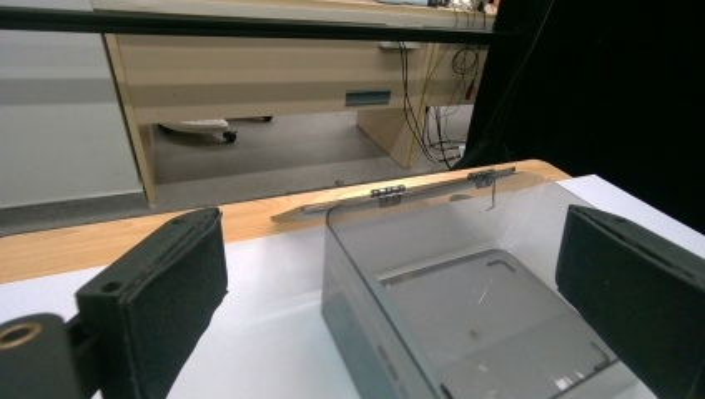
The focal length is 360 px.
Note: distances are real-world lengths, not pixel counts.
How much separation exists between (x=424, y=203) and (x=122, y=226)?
327mm

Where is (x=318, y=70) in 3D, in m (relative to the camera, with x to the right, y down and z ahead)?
(-0.124, -0.485, 1.360)

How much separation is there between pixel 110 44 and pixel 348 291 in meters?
1.193

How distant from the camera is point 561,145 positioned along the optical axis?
1.421 meters

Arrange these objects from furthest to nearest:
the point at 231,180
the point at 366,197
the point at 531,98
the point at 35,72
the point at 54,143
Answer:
the point at 231,180 > the point at 531,98 > the point at 54,143 > the point at 35,72 > the point at 366,197

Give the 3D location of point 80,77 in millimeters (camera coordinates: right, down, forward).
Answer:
(-794, -357, 1047)

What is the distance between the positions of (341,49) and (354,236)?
1199mm

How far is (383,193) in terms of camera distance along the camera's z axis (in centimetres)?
29.1

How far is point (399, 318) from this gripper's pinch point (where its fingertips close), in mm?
98

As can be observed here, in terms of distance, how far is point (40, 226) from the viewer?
117.9 centimetres

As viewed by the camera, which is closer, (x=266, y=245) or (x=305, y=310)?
(x=305, y=310)

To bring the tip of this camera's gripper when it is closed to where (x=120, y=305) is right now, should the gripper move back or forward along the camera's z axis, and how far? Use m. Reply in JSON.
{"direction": "back", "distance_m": 0.058}

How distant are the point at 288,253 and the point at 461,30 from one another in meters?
1.077

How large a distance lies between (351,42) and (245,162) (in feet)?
2.422

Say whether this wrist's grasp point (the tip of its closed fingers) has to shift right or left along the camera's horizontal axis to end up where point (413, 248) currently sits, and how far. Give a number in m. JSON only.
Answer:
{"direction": "right", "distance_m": 0.050}

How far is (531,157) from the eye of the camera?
1557mm

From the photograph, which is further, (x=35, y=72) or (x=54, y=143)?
(x=54, y=143)

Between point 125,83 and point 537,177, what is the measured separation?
4.029 ft

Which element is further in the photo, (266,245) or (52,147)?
(52,147)

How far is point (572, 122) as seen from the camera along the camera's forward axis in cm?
136.3

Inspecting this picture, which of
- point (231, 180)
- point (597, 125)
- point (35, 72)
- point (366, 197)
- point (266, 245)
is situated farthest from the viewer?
point (231, 180)

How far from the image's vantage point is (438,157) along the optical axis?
1.861m

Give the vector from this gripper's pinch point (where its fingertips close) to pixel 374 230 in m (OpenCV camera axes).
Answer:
(0.009, 0.020, 0.193)

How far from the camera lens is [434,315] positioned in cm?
31.4

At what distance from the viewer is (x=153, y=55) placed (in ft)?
3.675

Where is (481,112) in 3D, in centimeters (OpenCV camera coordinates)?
(53.8, -35.9, 148.6)

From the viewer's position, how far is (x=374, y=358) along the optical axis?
0.216 m
